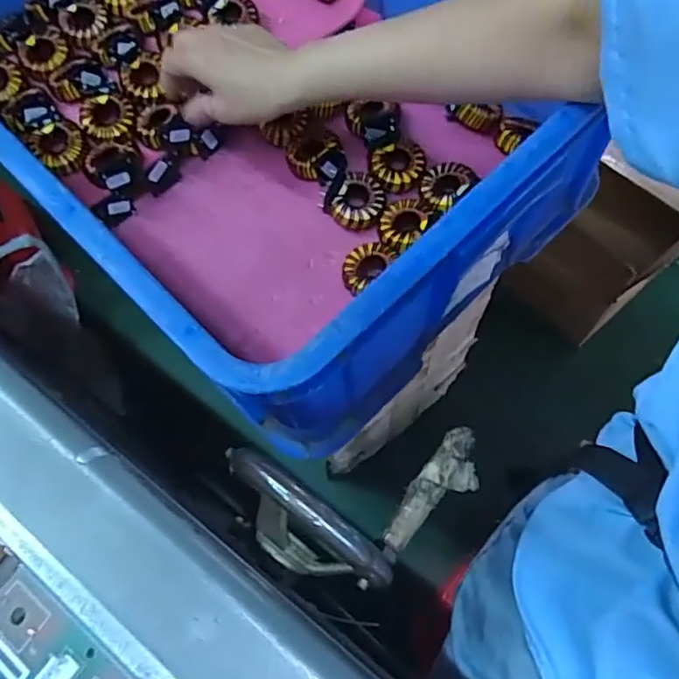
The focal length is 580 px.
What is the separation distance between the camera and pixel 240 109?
1.481 ft

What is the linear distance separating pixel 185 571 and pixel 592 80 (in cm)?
33.0

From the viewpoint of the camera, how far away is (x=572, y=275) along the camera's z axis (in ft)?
2.957

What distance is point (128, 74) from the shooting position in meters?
0.548

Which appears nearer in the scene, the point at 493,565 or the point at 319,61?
the point at 493,565

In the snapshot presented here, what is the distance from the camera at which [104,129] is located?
0.541 m

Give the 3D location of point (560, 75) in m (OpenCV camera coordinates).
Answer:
(0.129, -0.154, 0.336)

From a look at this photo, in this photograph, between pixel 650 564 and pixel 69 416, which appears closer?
pixel 69 416

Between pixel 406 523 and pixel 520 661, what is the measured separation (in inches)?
4.51

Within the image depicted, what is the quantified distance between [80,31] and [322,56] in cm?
33.3

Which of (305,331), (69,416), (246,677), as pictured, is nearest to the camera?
(246,677)

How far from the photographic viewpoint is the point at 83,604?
0.691 feet

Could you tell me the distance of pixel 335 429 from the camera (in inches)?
18.36

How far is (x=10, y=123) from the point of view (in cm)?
54.2

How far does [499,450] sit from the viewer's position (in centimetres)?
102.2

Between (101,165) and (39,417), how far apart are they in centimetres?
33.5

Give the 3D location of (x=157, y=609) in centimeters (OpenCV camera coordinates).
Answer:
(-6.4, 9.5, 20.3)

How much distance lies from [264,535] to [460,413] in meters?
0.795

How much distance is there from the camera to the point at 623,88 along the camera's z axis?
273 mm

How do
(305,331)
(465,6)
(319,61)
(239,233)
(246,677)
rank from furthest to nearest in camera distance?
(239,233) → (305,331) → (319,61) → (465,6) → (246,677)

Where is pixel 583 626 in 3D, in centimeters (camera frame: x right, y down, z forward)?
(12.9, 15.2, 30.6)

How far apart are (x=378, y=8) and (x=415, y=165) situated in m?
0.213
